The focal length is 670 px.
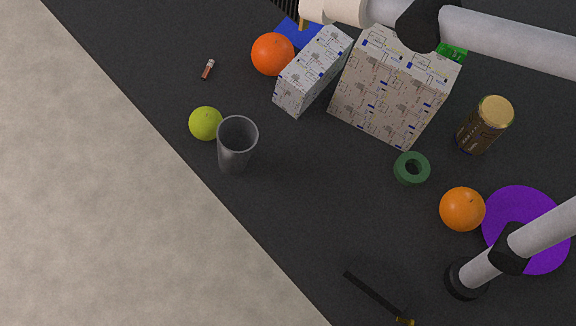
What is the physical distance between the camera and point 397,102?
111.8cm

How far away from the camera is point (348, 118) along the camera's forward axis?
48.35 inches

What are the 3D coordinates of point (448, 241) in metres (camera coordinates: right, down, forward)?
(0.281, 0.137, 1.175)

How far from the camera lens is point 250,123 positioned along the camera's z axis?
1.087 meters

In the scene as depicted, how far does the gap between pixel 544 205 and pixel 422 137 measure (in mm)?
250

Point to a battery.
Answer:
(207, 69)

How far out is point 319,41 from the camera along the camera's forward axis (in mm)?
1193

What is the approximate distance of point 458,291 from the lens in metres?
1.106

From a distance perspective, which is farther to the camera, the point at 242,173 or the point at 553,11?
the point at 553,11

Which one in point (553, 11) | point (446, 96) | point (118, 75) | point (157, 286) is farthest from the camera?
point (157, 286)

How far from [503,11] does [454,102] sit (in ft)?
0.876

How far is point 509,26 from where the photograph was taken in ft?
2.267

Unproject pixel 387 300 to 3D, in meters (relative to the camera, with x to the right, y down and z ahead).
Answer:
(0.160, 0.221, 1.080)

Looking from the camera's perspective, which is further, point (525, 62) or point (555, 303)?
point (555, 303)

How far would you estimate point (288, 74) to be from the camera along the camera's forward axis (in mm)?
1155

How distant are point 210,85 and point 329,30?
238 mm

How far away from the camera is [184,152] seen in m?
1.169

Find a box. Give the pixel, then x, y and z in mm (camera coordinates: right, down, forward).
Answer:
[391,87], at (169, -122, 1094)

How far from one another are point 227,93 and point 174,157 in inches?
32.86
